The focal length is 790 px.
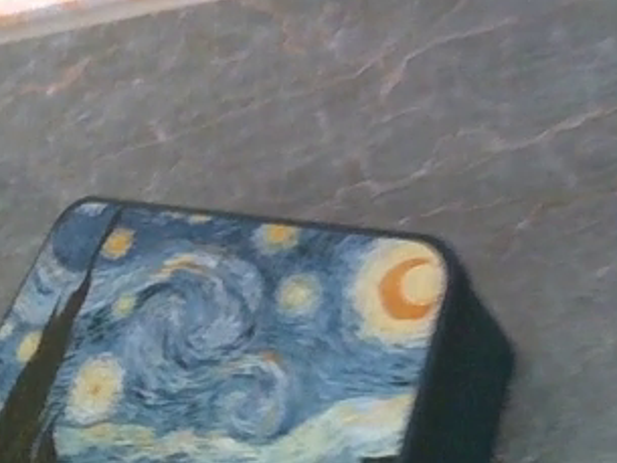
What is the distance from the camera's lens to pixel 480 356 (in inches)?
10.01

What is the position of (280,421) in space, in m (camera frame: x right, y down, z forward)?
(-0.008, 0.054, 0.237)

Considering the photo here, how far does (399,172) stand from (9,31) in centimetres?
36.6

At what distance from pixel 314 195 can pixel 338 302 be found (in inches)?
5.20

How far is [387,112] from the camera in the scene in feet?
1.234

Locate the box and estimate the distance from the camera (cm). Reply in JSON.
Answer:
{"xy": [239, 443], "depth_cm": 24.0}

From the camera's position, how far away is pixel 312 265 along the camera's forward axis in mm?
257

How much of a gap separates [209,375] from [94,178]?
0.750 ft

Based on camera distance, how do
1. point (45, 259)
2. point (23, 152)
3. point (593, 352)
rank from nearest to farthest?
point (593, 352), point (45, 259), point (23, 152)

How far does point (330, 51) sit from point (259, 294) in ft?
0.637

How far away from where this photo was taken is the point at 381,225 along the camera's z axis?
1.137ft

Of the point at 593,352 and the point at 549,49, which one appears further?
the point at 549,49

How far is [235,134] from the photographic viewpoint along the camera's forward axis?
1.371 feet

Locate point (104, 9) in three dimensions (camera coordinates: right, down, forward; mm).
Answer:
(-139, -152, 541)

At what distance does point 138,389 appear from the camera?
0.875 ft

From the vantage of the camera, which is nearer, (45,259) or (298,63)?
(45,259)

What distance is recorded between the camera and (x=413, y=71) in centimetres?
38.1

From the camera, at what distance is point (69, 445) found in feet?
0.883
